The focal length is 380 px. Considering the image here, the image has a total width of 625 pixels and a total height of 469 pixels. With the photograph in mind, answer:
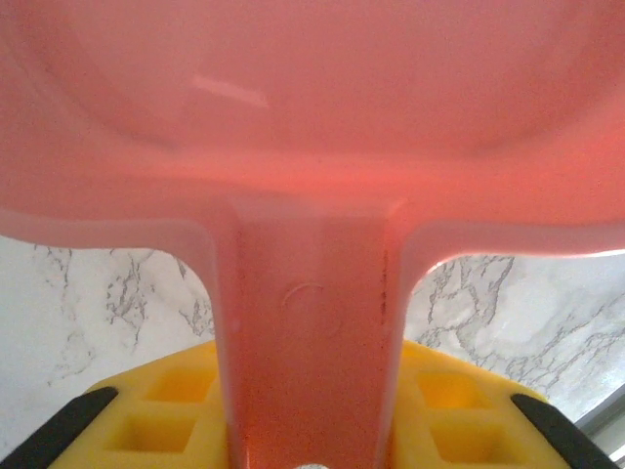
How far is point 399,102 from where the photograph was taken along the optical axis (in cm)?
8.1

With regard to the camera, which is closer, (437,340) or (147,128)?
(147,128)

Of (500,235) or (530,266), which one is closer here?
(500,235)

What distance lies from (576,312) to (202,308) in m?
0.141

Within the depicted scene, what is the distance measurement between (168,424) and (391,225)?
0.045 meters

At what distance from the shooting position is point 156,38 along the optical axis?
0.078 metres

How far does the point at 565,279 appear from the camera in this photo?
137 mm

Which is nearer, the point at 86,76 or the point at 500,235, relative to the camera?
the point at 500,235

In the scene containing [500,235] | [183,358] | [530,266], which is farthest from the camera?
[530,266]

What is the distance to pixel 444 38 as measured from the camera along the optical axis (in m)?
0.077

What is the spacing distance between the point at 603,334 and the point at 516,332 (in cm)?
3.7

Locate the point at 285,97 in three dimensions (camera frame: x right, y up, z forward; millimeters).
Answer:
(-5, 29, 81)

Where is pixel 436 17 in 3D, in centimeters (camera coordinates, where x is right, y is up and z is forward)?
(2.5, 4.3, 7.5)

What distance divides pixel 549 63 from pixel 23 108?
104 mm

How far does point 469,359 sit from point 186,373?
12.7 centimetres

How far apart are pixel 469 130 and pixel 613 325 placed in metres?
0.125

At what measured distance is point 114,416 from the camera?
0.057 metres

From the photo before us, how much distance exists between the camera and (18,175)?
61 millimetres

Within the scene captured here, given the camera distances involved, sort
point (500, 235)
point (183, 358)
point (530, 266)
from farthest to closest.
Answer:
1. point (530, 266)
2. point (183, 358)
3. point (500, 235)

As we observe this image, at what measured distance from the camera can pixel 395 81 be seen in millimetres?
80

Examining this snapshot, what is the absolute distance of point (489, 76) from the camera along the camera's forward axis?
7.9 cm

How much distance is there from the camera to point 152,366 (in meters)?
0.070

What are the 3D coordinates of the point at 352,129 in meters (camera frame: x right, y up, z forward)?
(0.009, 0.022, 0.083)
